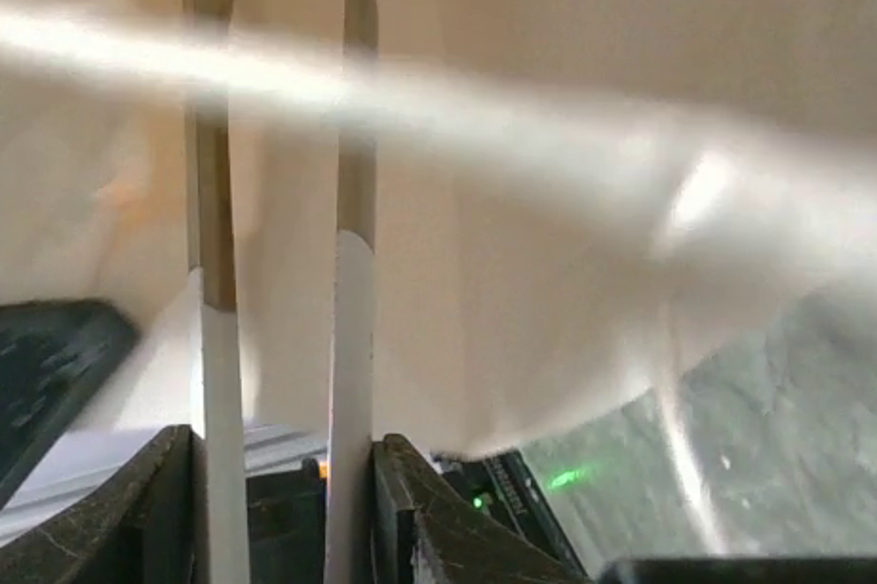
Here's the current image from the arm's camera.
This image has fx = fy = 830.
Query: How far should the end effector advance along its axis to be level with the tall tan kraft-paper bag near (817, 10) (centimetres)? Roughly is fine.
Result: 6
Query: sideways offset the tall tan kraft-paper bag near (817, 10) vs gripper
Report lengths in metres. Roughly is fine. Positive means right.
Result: 0.09
